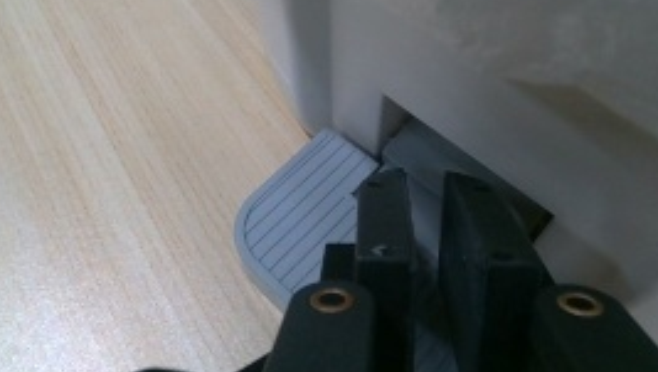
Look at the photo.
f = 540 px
Input: quick q: the spot at pixel x=385, y=183 farther from cam than the pedal at x=296, y=215?
Output: Nope
Input: Can you tell how far the spot at pixel x=316, y=176 is from the camera in inches?
Output: 4.8 inches
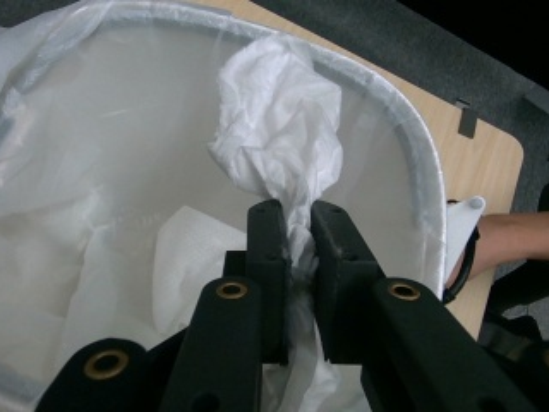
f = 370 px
Input: quick q: the spot at pixel x=431, y=248 farther from cam than the spot at pixel x=400, y=182?
Output: Nope
Input: Can you tell how far the spot at pixel x=529, y=186 is from the camera in inches?
Output: 50.2 inches
